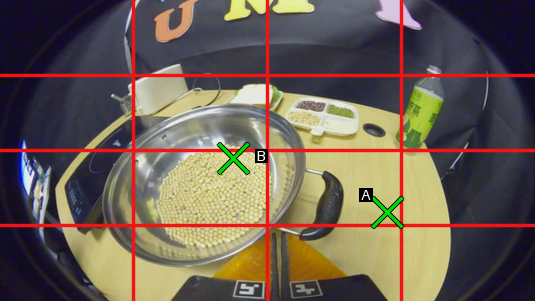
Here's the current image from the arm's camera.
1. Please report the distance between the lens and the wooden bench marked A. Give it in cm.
approximately 17.5 centimeters
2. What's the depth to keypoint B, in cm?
approximately 24.2 centimeters
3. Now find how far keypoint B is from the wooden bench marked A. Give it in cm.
approximately 23.4 centimeters
